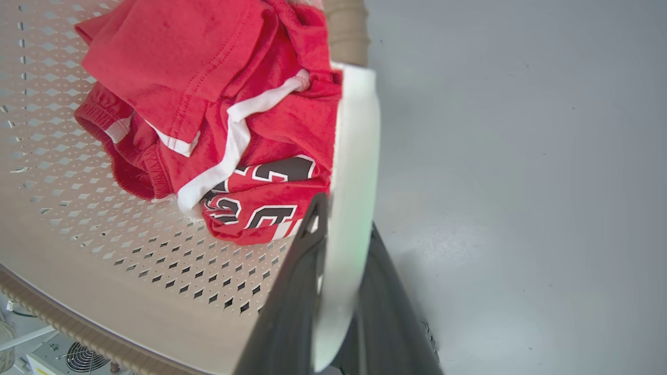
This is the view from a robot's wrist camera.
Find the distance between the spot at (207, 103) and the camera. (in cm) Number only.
17.4
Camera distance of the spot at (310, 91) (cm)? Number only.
17.8
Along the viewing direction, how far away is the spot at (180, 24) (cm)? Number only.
15.6
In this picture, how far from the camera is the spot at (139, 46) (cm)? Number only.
15.9
